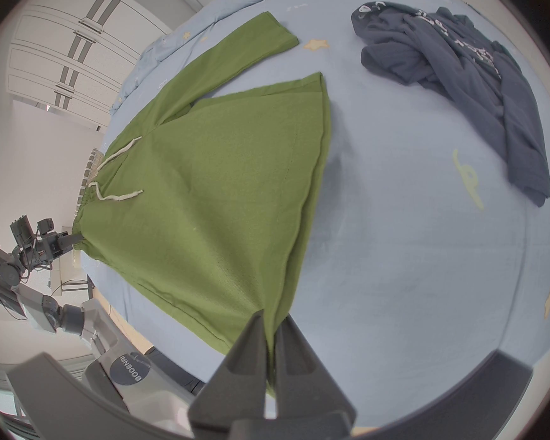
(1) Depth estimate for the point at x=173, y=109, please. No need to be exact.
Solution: 20 cm
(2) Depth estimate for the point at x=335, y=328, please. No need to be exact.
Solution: 11 cm
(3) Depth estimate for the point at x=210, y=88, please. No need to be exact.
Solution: 20 cm
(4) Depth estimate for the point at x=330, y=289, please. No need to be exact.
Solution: 11 cm
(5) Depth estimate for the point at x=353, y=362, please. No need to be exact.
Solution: 9 cm
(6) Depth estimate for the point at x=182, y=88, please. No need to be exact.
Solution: 21 cm
